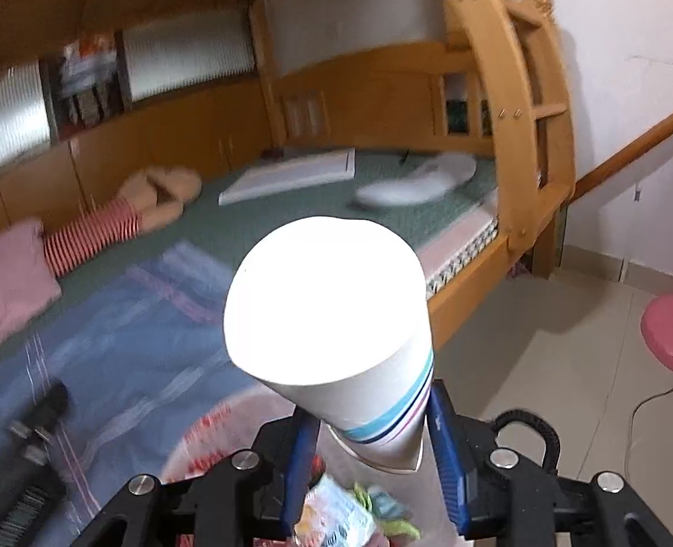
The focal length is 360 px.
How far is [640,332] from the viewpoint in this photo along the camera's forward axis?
76.3 cm

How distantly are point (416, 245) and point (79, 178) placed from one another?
1.477m

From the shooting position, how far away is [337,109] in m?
1.505

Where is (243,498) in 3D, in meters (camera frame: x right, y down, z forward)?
(-0.021, 0.047, 0.065)

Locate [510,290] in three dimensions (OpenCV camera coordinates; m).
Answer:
(0.561, 0.050, 1.078)

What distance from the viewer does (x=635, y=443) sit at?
1.654 ft

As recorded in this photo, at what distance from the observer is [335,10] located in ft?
4.320

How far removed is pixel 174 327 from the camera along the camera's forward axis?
0.569 m

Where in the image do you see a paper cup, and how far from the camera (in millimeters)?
[335, 330], 73 millimeters

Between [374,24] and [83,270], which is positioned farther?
[374,24]

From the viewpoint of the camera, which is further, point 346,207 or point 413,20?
point 413,20

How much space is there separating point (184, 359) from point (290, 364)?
0.482 m

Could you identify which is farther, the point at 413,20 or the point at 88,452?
the point at 413,20

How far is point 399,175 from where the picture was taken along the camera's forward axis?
110.9cm

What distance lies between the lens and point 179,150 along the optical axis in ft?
5.175

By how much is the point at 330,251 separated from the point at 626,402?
896mm

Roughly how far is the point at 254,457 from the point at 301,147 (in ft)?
6.225

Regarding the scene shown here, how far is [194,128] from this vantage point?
159.8 cm
